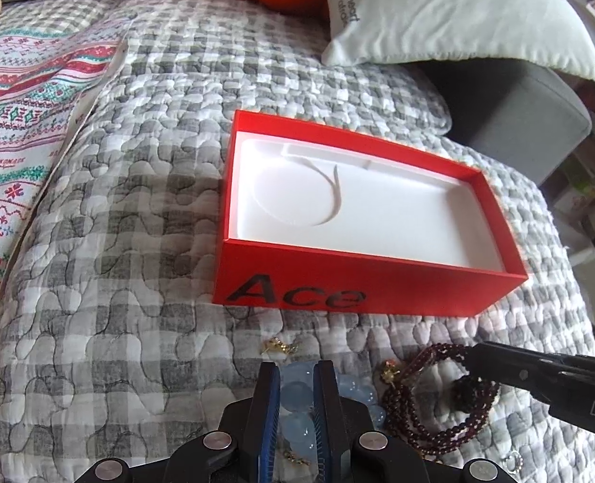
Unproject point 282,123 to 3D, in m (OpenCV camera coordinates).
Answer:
(-0.009, -0.070, 0.200)

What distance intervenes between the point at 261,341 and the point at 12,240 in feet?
0.685

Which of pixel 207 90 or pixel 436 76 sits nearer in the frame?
pixel 207 90

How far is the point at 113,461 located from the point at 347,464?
0.180 feet

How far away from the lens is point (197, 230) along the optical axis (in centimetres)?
20.6

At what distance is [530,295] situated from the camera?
265mm

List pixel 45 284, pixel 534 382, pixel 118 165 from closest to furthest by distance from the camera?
pixel 534 382 → pixel 45 284 → pixel 118 165

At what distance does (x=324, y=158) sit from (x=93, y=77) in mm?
286

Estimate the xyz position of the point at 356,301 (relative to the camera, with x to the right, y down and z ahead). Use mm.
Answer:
(32, 32, 189)

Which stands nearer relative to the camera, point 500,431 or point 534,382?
point 534,382

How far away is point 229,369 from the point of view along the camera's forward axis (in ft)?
0.531

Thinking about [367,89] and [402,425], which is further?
[367,89]

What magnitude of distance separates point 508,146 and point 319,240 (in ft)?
1.306

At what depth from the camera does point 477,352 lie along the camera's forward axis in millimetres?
165

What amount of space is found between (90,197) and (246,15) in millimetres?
439

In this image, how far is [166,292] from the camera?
17.6 cm

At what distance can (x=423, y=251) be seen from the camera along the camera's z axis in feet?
0.655

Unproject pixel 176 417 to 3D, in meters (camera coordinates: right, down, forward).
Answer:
(-0.056, 0.079, 0.139)

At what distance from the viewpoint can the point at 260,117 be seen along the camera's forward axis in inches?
7.67

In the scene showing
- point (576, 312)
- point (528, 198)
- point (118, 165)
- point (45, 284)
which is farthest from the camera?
point (528, 198)

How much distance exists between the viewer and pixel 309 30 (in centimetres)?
50.3

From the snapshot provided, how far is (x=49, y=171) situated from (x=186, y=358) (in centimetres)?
20.8

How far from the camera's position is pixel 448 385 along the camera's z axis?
0.191 meters
